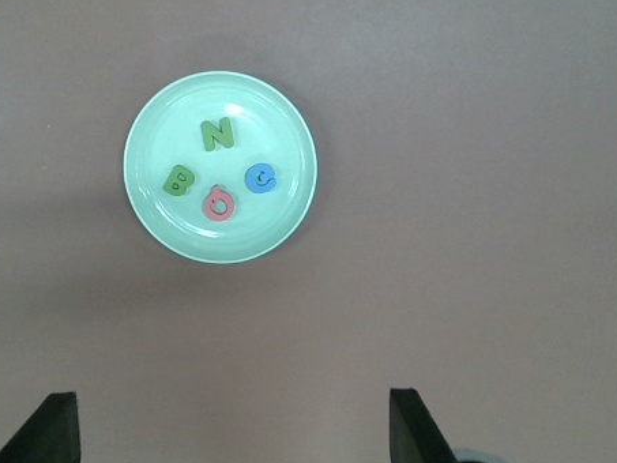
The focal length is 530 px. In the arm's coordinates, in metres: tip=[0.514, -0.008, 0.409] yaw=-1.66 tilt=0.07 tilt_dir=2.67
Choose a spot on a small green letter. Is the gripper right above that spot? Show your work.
Small green letter: at (213, 134)
Spot straight below the gripper: (264, 194)
Gap right in the image ≈ -0.054 m
Gap up in the image ≈ 0.064 m
Image right, in the arm's axes = (cos(yaw), sin(yaw)) = (cos(-1.66), sin(-1.66)) = (-0.089, -0.996)
Image up, in the arm's axes = (-sin(yaw), cos(yaw)) = (0.996, -0.089)
Move = gap right × image right + gap up × image up = -0.054 × (-0.089, -0.996) + 0.064 × (0.996, -0.089) = (0.069, 0.048) m
New position = tip + move = (0.514, -0.008) + (0.069, 0.048) = (0.583, 0.040) m
Distance to move = √(0.069² + 0.048²) = 0.084 m
Lined up (within 0.02 m)? 0.084 ≥ 0.02, so no
